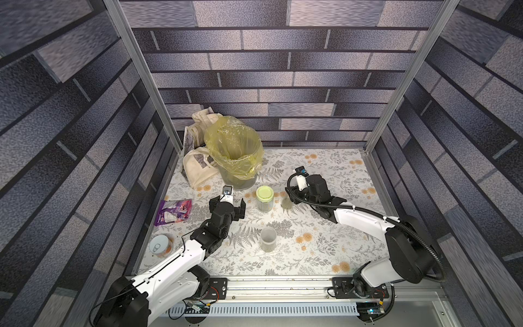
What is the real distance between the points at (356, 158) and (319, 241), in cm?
57.9
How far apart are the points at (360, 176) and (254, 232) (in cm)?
66.8
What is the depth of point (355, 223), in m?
0.57
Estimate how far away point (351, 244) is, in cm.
86.5
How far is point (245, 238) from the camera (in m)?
0.88
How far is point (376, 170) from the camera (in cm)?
118.7
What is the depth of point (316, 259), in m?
0.83
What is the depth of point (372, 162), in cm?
123.3
